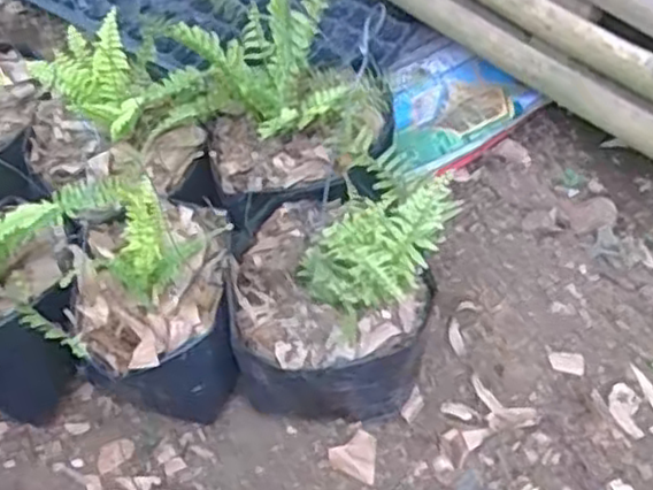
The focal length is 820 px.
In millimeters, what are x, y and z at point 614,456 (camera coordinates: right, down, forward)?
(227, 166, 690)

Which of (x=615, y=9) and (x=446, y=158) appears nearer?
(x=615, y=9)

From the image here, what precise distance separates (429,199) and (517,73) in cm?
30.5

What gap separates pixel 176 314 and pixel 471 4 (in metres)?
0.473

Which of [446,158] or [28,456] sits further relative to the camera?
[446,158]

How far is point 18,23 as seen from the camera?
1019 mm

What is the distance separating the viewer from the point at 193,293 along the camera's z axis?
638 mm

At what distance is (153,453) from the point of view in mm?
687

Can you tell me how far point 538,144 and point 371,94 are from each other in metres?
0.259

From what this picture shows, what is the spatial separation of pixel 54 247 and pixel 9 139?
13.3 centimetres

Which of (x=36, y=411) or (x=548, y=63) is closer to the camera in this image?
(x=36, y=411)

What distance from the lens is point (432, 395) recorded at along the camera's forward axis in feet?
2.338

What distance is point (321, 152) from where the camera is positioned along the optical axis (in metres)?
0.699

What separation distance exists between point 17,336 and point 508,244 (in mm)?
448

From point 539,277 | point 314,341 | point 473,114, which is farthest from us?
point 473,114

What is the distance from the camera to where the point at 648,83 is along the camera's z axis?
740 mm

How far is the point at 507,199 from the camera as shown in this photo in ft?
2.742

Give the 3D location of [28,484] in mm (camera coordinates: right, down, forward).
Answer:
(-245, 196, 671)

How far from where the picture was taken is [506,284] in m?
0.765

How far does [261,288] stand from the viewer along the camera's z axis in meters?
0.637

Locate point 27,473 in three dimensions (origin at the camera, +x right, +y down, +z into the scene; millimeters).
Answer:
(-249, 189, 679)

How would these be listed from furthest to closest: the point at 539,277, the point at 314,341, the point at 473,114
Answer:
1. the point at 473,114
2. the point at 539,277
3. the point at 314,341

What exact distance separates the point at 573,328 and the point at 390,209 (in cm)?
24.4
